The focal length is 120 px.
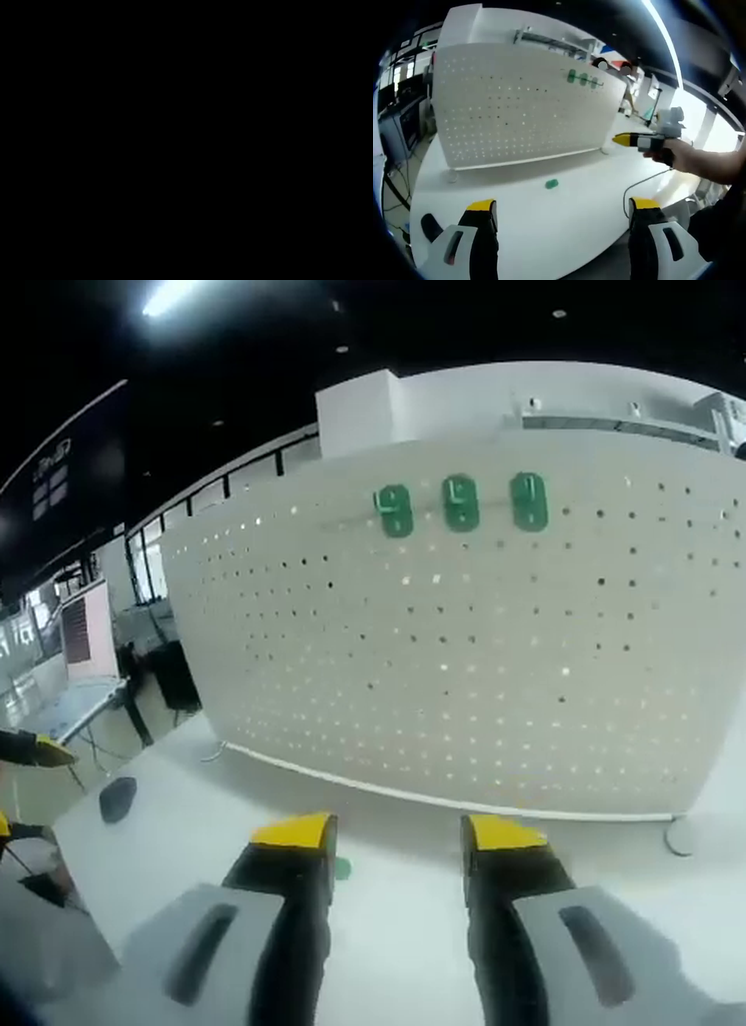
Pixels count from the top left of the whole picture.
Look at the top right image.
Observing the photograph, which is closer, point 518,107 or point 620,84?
point 518,107

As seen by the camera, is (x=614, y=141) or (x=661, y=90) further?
(x=661, y=90)

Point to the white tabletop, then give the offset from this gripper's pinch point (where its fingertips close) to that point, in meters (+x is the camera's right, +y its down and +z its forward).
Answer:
(548,221), offset (-0.031, 0.149, 0.142)

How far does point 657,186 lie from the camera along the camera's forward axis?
0.456 metres

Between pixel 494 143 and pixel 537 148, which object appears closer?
pixel 494 143

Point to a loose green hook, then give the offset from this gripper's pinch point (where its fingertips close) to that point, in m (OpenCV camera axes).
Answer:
(551, 184), offset (-0.027, 0.079, 0.243)

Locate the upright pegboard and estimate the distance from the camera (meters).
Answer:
(519, 105), 0.314 meters

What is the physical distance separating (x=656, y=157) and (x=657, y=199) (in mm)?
307

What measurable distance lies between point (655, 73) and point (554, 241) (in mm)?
5857

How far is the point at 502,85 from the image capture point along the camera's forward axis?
0.850 ft

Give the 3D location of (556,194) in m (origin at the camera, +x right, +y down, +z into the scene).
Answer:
(-0.013, 0.156, 0.350)

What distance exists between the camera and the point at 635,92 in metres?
4.031

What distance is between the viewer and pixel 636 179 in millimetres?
482

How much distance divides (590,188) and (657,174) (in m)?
0.493

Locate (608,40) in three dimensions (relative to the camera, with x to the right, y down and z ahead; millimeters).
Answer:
(1353, -2907, 2446)

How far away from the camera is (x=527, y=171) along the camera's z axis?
0.403 m

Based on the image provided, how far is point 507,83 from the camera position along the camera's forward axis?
0.262 metres

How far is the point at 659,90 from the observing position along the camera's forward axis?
4.947 feet

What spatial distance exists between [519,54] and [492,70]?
0.078m

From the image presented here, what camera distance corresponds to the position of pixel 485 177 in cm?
32.6
